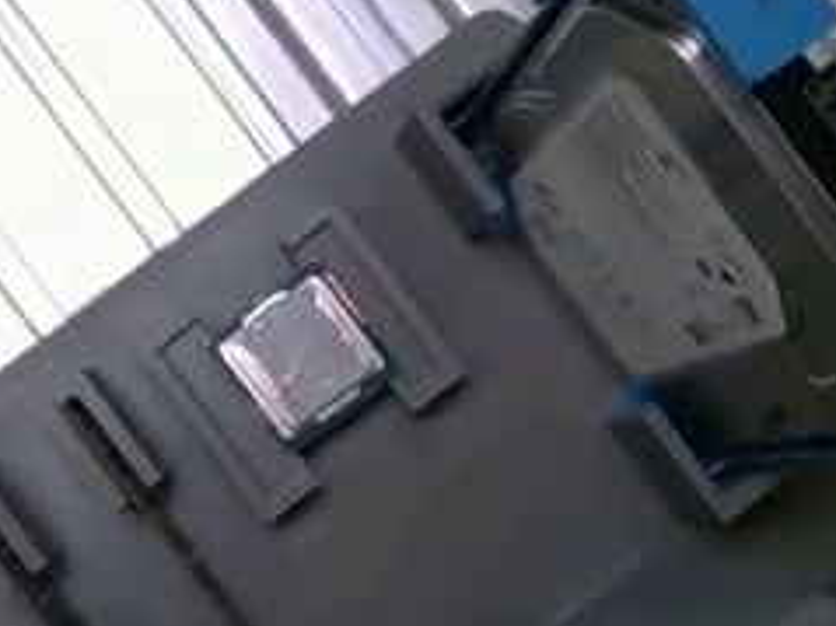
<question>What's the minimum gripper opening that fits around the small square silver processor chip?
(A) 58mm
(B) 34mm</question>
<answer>B</answer>
